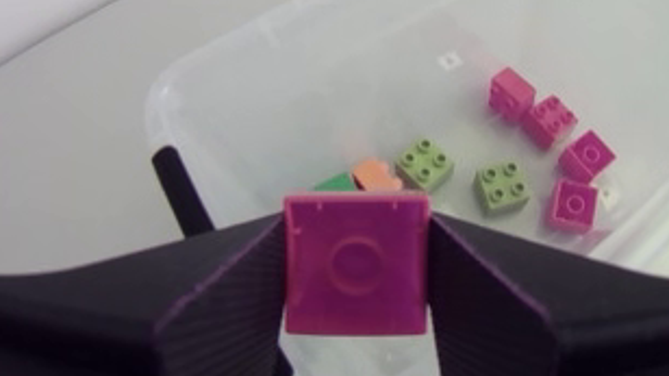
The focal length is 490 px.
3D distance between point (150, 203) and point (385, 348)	21.7 cm
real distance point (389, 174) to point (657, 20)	22.0 cm
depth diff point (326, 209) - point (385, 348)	-22.5 cm
